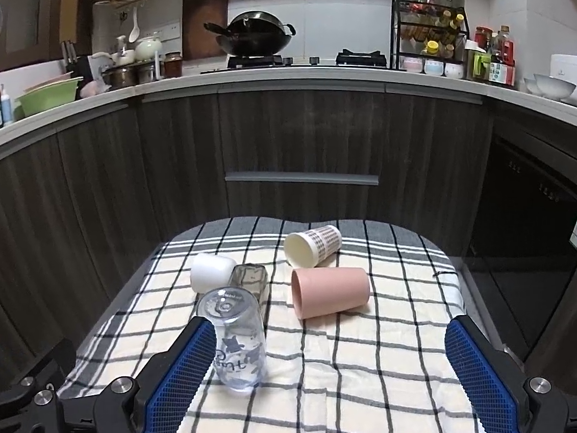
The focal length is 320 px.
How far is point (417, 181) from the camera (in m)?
1.136
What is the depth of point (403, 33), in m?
1.227
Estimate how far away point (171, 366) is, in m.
0.079
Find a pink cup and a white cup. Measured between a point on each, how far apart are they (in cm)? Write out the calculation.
Pink cup: at (321, 291), depth ≈ 43.1 cm
White cup: at (210, 273), depth ≈ 45.8 cm
Difference across the image ≈ 17.2 cm
Depth difference = 45.8 − 43.1 = 2.7 cm
Total distance = √(difference across the image² + depth difference²) = √(17.2² + 2.7²) = 17.4 cm
